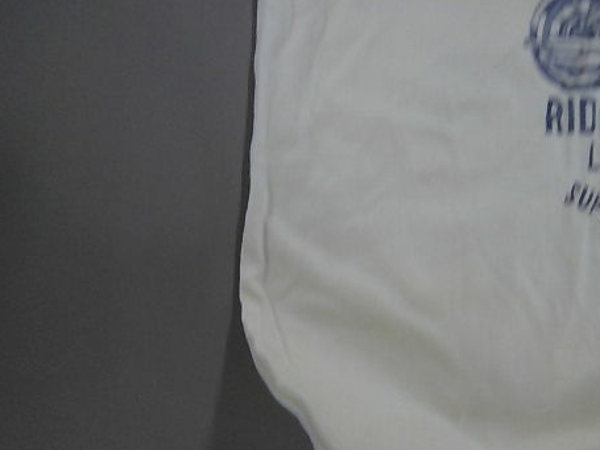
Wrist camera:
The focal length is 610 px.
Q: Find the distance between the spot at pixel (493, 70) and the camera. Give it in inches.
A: 14.4
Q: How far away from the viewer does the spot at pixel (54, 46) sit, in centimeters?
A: 33.8
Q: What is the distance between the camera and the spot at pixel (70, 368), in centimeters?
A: 31.6
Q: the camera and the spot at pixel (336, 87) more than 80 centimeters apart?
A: no
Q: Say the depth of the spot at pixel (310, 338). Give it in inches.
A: 12.2
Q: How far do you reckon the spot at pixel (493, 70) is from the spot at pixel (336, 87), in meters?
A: 0.100
